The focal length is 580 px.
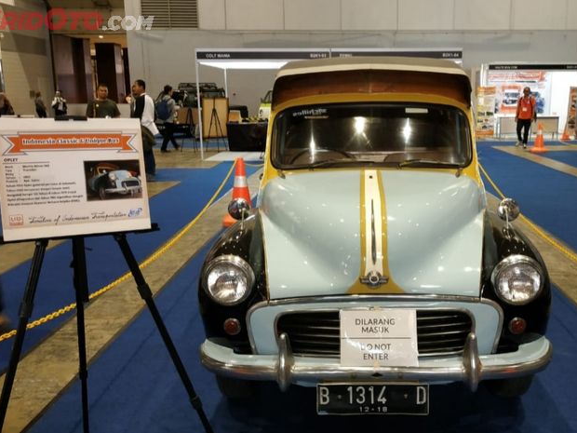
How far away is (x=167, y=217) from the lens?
865cm

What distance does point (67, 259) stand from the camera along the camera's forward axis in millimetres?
6643

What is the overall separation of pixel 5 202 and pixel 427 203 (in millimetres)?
2109

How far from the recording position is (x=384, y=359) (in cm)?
269

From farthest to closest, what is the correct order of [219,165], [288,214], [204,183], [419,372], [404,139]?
[219,165] → [204,183] → [404,139] → [288,214] → [419,372]

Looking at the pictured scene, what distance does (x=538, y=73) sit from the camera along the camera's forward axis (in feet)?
71.2

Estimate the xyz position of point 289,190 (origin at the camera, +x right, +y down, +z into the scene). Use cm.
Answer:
(1, -16, 348)

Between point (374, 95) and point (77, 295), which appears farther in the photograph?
point (374, 95)

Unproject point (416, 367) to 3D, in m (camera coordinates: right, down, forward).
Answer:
(0.59, 0.69, 2.66)

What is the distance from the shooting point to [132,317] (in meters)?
4.82

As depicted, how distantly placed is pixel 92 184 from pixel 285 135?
178 centimetres

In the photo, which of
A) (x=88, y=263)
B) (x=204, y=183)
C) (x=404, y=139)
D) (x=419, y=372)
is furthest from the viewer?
(x=204, y=183)

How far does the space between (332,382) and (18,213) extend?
1.63 metres

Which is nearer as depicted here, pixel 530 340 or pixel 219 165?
pixel 530 340

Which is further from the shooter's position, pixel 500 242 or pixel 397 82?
pixel 397 82

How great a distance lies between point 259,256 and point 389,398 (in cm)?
96

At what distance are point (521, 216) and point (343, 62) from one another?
15.8ft

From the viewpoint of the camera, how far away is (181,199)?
10.1 m

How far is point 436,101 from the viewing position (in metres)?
4.14

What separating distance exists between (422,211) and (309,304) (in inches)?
32.7

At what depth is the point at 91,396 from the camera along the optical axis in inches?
141

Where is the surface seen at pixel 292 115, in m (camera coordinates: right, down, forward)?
(0.03, -0.75, 4.28)

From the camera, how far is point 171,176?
12981 mm
